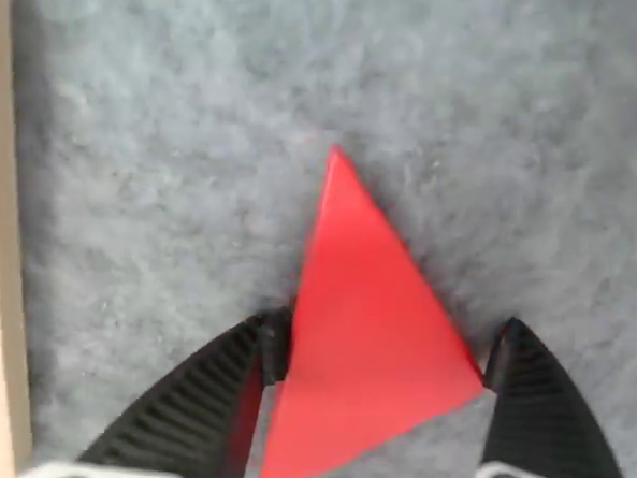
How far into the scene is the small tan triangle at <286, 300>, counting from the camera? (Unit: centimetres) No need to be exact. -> This image doesn't seem to have a small tan triangle in it.
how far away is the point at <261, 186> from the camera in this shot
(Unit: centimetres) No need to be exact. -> 10 centimetres
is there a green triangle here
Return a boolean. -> false
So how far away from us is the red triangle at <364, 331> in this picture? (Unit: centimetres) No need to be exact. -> 11 centimetres
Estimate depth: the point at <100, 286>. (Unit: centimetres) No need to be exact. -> 11 centimetres
